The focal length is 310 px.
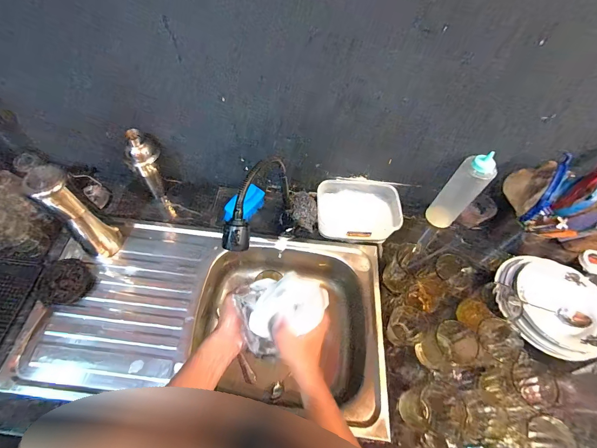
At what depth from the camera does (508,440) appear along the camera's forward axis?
56.7cm

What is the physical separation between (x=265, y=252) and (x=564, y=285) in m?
0.692

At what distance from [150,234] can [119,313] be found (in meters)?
0.211

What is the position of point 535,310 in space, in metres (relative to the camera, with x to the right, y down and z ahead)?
(0.500, 0.182, 0.705)

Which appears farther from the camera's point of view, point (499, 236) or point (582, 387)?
point (499, 236)

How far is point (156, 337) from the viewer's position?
63.8 centimetres

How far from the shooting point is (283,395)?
0.697m

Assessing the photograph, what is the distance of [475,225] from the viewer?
84.3 cm

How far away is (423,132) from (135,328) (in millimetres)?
736

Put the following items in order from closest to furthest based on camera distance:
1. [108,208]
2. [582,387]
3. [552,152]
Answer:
1. [582,387]
2. [552,152]
3. [108,208]

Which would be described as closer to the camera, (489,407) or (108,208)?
(489,407)

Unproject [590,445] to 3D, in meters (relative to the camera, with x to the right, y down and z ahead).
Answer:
(0.537, 0.407, 0.624)

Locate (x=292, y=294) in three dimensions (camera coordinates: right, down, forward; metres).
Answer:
(-0.011, 0.107, 0.480)

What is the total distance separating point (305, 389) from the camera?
44.6cm

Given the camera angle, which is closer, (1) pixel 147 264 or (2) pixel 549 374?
(2) pixel 549 374

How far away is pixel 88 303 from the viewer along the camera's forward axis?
0.655 meters

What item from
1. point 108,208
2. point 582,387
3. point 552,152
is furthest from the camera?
point 108,208

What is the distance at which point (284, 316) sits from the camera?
470mm

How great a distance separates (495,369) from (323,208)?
482 mm

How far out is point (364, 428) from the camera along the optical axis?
23.28 inches

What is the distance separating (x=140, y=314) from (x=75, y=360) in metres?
0.139

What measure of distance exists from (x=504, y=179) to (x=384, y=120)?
30.9 centimetres

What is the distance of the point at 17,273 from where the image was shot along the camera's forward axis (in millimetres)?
692
